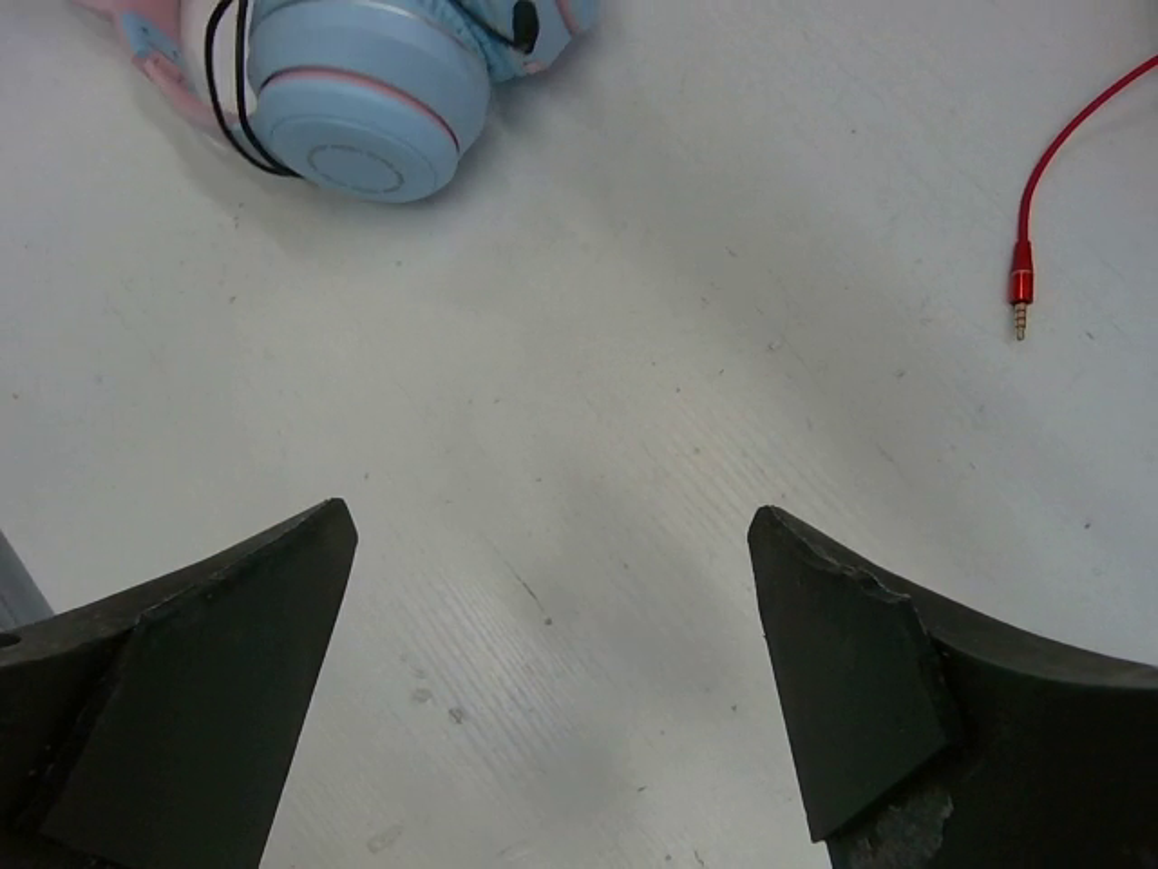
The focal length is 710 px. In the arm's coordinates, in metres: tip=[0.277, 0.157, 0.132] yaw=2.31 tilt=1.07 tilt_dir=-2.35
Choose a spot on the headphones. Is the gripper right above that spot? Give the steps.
Headphones: pixel (371, 89)
Where the gripper would land: (590, 545)
Offset right in the picture ~ -0.066 m
Offset up in the picture ~ 0.140 m
Picture right, in the arm's axes = (cos(yaw), sin(yaw)) = (cos(2.31), sin(2.31)) = (-0.674, 0.739)
Picture up, in the arm's axes = (-sin(yaw), cos(yaw)) = (-0.739, -0.674)
Move = offset right * picture right + offset up * picture up = -0.066 * (-0.674, 0.739) + 0.140 * (-0.739, -0.674) = (-0.059, -0.143) m
Target = tip + move = (0.277, 0.157) + (-0.059, -0.143) = (0.218, 0.014) m
Distance to move = sqrt((-0.059)**2 + (-0.143)**2) = 0.155 m
Lined up (within 0.02 m)? 0.155 >= 0.02, so no
